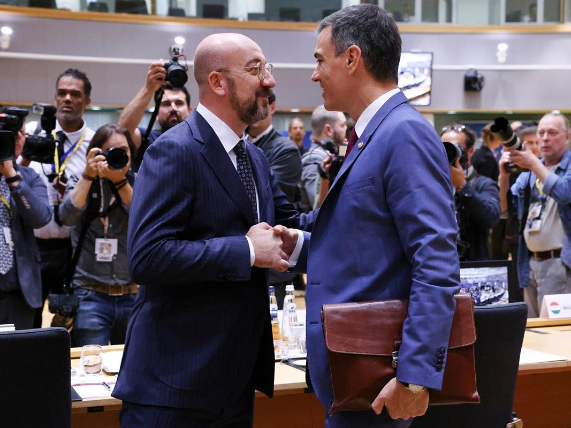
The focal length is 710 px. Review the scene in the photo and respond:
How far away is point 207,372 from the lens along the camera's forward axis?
1.86m

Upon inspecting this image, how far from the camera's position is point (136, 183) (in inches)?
75.5

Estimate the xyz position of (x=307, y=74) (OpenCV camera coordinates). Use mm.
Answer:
(361, -2300, 11606)

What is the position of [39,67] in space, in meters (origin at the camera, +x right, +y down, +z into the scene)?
(-3.59, -2.14, 10.36)

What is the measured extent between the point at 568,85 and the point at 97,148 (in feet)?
35.6

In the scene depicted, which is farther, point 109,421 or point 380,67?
point 109,421

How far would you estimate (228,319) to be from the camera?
1901 millimetres

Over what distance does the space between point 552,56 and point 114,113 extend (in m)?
7.51

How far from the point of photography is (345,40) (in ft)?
5.99

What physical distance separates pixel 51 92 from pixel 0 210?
24.7 feet

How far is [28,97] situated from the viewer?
1042 cm

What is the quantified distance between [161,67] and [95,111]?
7.71 metres

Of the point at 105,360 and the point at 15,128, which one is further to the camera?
the point at 15,128

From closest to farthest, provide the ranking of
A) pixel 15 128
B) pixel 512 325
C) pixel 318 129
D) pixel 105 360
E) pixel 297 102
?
1. pixel 512 325
2. pixel 105 360
3. pixel 15 128
4. pixel 318 129
5. pixel 297 102

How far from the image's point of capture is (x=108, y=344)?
3396 millimetres

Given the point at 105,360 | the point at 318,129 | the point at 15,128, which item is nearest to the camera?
the point at 105,360

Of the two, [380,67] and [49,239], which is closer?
[380,67]

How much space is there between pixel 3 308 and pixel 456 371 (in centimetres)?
246

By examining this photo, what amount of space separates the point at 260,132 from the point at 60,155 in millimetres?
1177

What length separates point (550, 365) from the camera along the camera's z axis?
2.72 m

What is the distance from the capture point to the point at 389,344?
166cm

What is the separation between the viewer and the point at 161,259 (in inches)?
69.9

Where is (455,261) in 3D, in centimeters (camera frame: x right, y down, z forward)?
(40, 11, 165)
